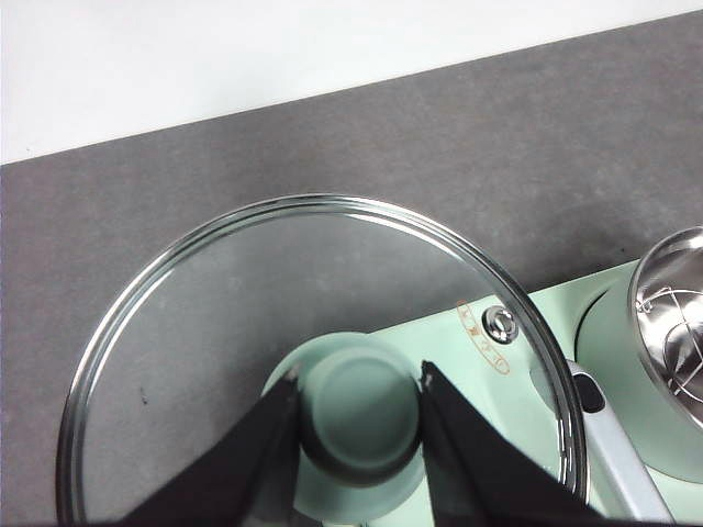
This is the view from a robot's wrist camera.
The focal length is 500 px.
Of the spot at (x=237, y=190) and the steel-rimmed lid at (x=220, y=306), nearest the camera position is the steel-rimmed lid at (x=220, y=306).
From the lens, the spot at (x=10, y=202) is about 49.2 cm away.
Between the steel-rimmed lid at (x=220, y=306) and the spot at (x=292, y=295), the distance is 5.8 cm.
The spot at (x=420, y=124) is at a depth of 55.4 cm.
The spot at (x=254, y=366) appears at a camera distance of 39.6 cm.
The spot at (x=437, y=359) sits 30.8 cm from the camera.
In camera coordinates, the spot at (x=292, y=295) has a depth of 40.1 cm.
